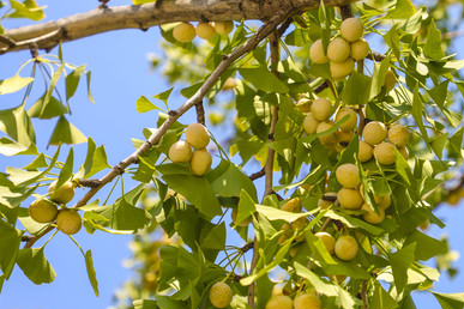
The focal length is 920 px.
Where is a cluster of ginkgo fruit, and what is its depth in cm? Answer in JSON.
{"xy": [202, 30], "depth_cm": 104.0}
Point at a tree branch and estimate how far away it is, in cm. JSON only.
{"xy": [178, 114], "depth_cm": 86.3}
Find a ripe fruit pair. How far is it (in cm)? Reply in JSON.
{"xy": [187, 151], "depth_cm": 82.9}
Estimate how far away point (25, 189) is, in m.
0.805
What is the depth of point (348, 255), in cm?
75.0
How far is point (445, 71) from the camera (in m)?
0.870
